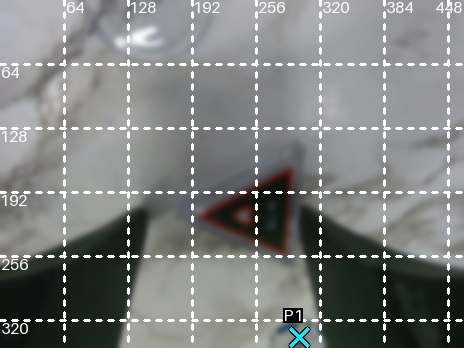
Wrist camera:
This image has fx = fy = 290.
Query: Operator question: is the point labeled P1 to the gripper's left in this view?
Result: no
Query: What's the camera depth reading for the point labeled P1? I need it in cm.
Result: 20.0
